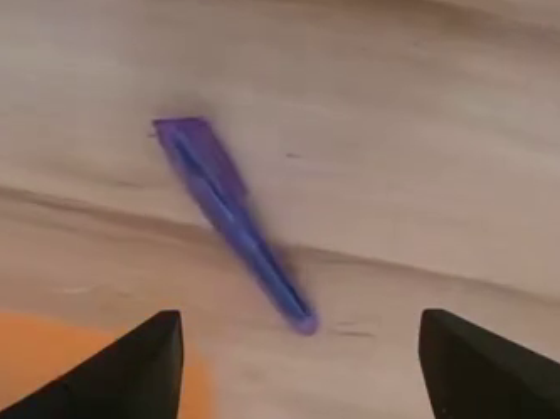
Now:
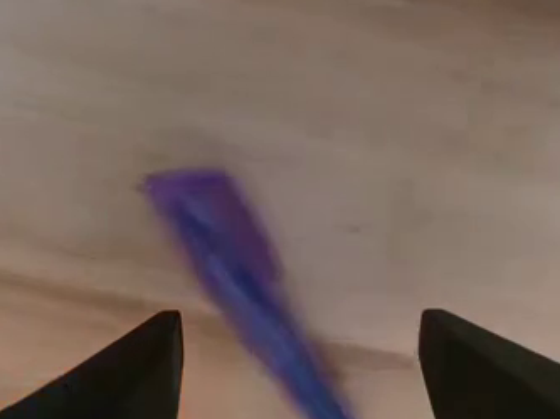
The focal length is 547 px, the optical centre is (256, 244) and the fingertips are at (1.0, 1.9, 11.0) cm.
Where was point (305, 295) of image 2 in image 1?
[268, 206]
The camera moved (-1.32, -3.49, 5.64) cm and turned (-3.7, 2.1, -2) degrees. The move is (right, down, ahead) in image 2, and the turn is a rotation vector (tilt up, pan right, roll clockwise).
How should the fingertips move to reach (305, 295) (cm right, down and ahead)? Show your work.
Same point in image 1: (268, 206)
Lens distortion: small
With the camera's turn undone = (268, 206) rotated by (3.7, -2.1, 2) degrees = (250, 170)
Disparity in y = 170 - 295 = -125 px
Pixels from centre = 170 - 244 = -74 px
Depth = (focal length * move down - pixels from centre * move ahead) / disparity = (547 * (-3.49) - (-74) * 5.64) / (-125) = (-1909.03 - (-417.36)) / (-125) = -1491.67 / (-125) = 11.9 cm
Right of the camera = (x - centre x) * depth / focal length = (305 - 256) * 11.9 / 547 = 1.1 cm
Down from the camera = (y - centre y) * depth / focal length = (295 - 244) * 11.9 / 547 = 1.1 cm
From the fingertips = (right, down, depth) - fingertips = (1.1, 1.1, 11.9) - (1.0, 1.9, 11.0) = (0.1, -0.8, 0.9) cm
Is that point where the fingertips would close? maybe
